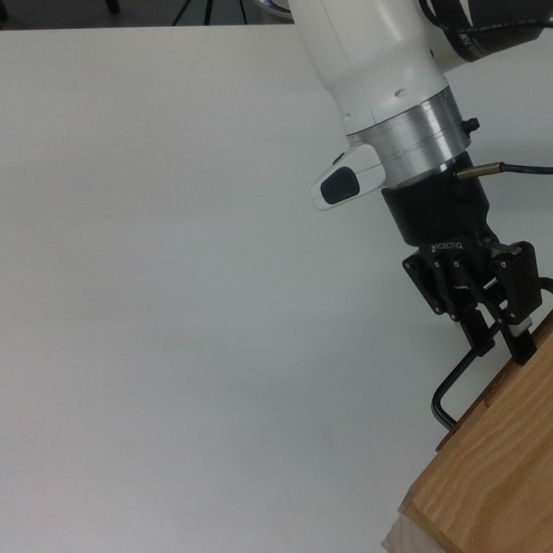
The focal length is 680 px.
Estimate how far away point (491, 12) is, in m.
0.511
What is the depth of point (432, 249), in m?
0.570
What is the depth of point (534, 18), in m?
0.518
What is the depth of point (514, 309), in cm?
52.3
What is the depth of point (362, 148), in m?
0.505
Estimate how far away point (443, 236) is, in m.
0.520
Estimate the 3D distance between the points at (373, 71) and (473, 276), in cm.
17.5
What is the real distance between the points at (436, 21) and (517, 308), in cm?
22.9
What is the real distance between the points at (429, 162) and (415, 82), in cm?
5.7
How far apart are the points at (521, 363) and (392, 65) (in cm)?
25.7
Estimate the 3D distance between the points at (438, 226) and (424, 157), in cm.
5.5
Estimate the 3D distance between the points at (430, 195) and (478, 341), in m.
0.158
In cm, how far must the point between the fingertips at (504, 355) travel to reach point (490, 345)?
2.4
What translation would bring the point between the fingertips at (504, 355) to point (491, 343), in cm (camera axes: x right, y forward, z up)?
-0.6, 2.3, 0.8
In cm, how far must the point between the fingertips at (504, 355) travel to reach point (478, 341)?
2.7
